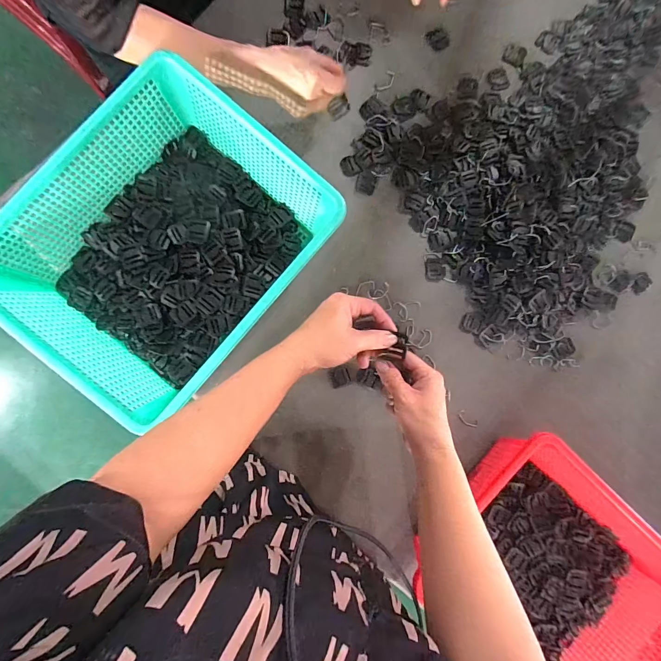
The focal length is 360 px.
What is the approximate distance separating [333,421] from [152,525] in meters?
0.326

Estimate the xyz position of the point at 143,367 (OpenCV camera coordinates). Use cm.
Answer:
(-27.1, 5.4, 52.6)

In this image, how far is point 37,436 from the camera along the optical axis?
1.204m

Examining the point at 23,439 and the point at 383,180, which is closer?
the point at 383,180

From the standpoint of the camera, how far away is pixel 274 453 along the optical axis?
55.3cm

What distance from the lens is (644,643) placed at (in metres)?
0.546

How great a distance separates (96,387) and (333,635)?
0.370m

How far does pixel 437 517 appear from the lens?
0.342m

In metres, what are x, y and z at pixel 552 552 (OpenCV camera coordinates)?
(0.342, 0.342, 0.559)

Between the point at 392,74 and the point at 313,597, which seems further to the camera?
the point at 392,74

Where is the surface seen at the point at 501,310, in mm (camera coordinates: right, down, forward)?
(273, -32, 581)

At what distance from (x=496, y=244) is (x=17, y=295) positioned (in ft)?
2.211

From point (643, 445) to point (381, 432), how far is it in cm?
45.0

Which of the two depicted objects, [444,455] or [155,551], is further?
[444,455]

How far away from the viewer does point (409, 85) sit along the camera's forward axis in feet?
1.949

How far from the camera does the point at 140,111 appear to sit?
474 mm

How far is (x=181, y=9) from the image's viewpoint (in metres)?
0.551

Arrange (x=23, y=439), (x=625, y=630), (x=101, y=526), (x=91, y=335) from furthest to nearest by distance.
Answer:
(x=23, y=439) → (x=625, y=630) → (x=91, y=335) → (x=101, y=526)

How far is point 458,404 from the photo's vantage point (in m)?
0.580

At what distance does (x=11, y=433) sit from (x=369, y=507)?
123.8 cm

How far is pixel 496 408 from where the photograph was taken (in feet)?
1.927

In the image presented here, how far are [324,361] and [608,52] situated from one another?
2.436 feet

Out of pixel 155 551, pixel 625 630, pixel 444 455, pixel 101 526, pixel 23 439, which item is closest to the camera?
pixel 101 526
